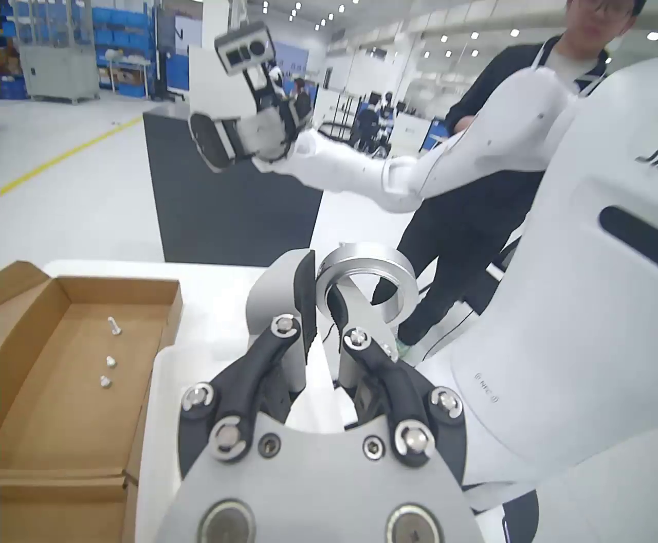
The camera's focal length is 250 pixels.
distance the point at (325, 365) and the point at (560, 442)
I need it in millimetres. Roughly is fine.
~348mm.
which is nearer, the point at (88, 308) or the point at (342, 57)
The point at (88, 308).
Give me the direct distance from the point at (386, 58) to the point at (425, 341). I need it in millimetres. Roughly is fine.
~7011mm.
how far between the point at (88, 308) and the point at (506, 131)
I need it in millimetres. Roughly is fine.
~764mm.
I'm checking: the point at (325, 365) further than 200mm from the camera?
Yes.
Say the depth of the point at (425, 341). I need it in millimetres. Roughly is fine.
~1578mm.
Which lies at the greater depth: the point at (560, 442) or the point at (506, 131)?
The point at (506, 131).
